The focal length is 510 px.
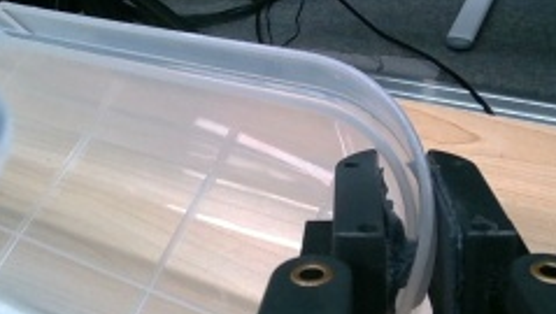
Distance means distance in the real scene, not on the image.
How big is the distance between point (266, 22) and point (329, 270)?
60.34 inches

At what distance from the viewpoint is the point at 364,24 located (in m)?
1.42

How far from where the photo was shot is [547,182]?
0.22m

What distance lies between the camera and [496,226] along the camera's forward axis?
7.3 centimetres

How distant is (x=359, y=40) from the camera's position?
138.3cm

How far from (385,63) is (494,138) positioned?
1091 mm

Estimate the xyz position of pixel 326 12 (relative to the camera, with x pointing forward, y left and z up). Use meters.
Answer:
(1.499, -0.148, 0.429)

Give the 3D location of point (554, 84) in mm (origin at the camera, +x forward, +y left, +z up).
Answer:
(1099, -648, 170)

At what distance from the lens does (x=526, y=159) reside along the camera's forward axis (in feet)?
0.77

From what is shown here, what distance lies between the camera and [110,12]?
1.40 metres

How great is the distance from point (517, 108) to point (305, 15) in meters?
0.70

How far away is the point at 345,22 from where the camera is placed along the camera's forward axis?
144.7cm

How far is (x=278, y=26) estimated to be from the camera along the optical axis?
1517mm

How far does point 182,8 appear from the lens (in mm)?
1629

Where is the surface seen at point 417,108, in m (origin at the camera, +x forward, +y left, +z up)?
(0.275, -0.078, 0.027)
